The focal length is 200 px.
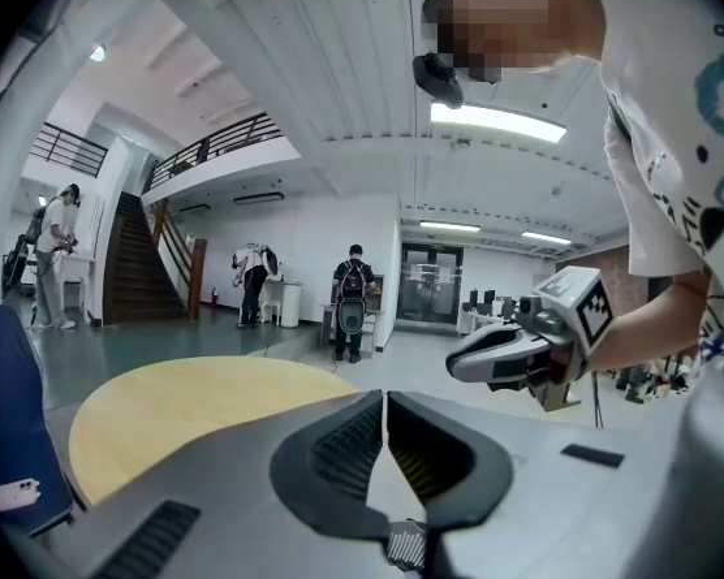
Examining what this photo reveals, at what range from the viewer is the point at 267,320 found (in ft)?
11.11

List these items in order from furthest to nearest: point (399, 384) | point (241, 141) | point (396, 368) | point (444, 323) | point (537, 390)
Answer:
point (444, 323)
point (241, 141)
point (396, 368)
point (399, 384)
point (537, 390)

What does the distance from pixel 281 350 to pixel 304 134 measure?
8.435 feet

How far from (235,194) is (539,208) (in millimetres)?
6231

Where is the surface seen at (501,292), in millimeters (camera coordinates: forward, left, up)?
(4392, -3664, -46)

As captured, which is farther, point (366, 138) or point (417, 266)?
point (417, 266)

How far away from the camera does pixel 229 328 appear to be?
2527 millimetres

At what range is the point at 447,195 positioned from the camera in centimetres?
320.6

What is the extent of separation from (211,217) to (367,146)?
4.42 metres

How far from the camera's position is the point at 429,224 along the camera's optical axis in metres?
3.54

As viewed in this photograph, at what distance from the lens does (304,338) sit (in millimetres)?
2740

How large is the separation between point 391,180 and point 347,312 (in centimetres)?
231.9

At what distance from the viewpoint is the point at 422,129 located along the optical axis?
1.86 meters

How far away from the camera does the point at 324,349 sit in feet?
10.10

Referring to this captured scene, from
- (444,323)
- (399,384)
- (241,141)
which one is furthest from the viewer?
(444,323)

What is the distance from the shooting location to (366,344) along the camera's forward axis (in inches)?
122.99

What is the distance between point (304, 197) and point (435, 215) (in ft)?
9.00

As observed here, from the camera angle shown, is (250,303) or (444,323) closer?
(250,303)

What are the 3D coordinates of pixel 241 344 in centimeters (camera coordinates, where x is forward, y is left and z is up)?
(196.6, 134.0, -59.1)

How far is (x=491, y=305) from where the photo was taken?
3.19 meters

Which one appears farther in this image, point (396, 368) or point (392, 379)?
point (396, 368)

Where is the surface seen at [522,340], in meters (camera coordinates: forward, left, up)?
(0.169, -0.175, -0.055)

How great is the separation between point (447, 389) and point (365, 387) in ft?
3.06
